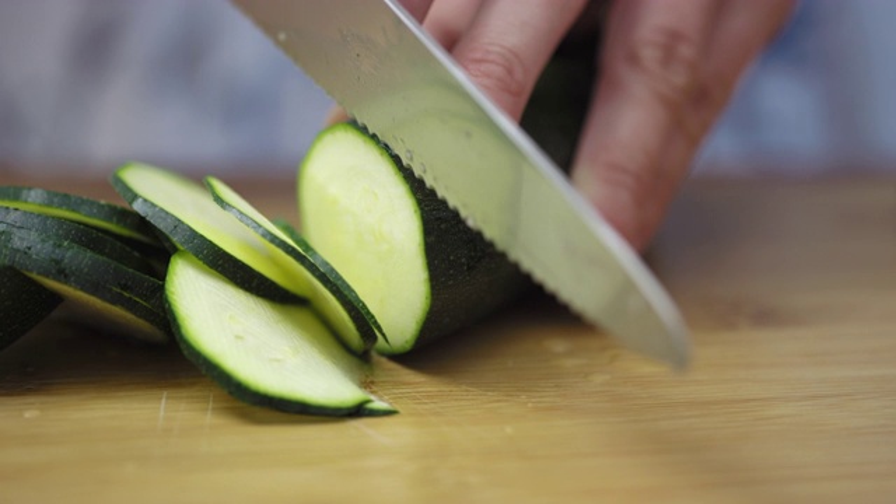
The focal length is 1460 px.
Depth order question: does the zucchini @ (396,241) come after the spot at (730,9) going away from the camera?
Nope
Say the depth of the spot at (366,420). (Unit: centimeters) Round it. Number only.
27
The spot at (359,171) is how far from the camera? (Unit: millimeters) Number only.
299
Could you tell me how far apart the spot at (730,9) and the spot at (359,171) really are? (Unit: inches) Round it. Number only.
4
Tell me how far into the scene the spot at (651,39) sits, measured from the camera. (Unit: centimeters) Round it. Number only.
33
